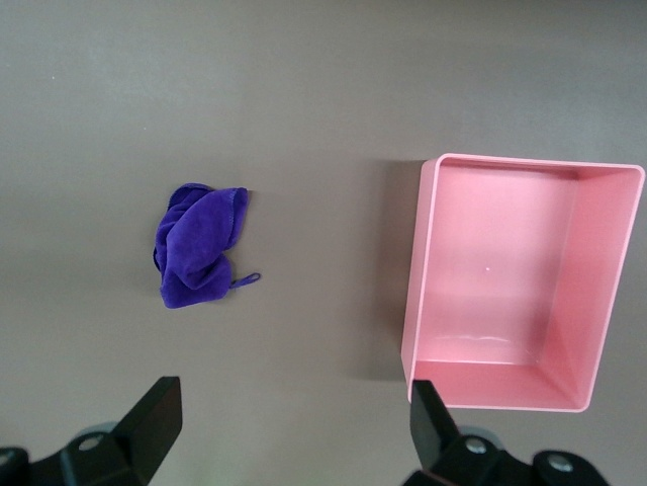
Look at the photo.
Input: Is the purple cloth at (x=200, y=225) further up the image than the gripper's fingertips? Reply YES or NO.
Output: YES
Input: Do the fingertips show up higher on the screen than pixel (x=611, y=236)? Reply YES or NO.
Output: NO
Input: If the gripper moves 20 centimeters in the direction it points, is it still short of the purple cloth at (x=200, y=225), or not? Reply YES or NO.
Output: YES
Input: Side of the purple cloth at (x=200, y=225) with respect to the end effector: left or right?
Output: left
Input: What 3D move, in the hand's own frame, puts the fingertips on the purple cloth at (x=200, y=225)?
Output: 14.6 centimeters left, 4.5 centimeters up, 34.3 centimeters forward
